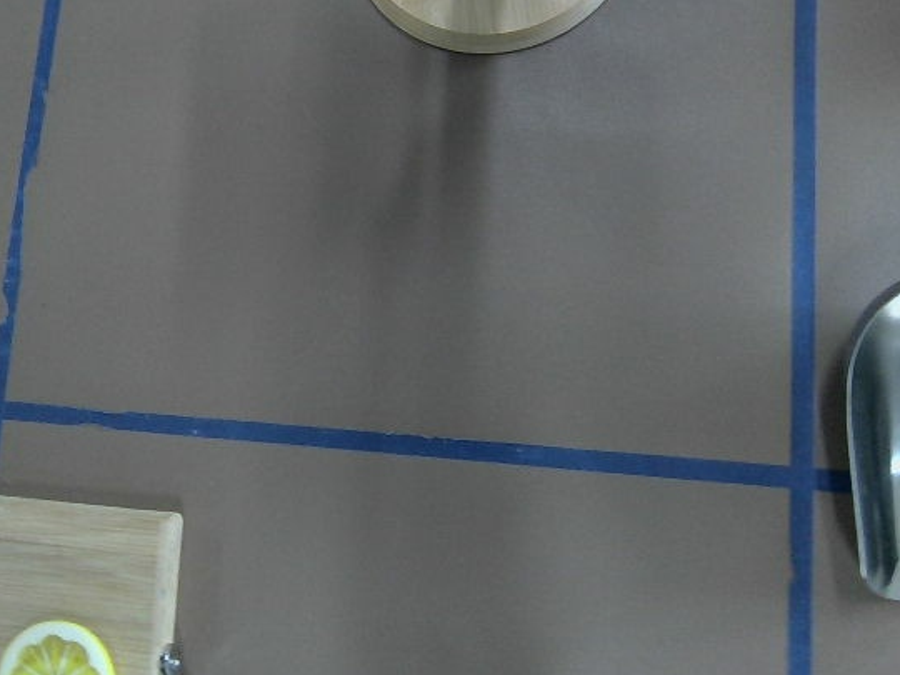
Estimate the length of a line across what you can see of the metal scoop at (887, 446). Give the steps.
Physical size ~ 13.2 cm
Opposite edges: (887, 290), (887, 599)
Size in pixels = 599 - 290 = 309 px
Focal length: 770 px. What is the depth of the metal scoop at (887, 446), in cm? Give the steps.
Distance from the camera = focal length * physical size / size in pixels = 770 * 13.2 / 309 = 32.9 cm
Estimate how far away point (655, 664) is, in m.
0.347
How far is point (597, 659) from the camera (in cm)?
35.1
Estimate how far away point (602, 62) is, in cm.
38.8
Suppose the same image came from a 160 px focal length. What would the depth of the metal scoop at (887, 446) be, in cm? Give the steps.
Distance from the camera = focal length * physical size / size in pixels = 160 * 13.2 / 309 = 6.8 cm
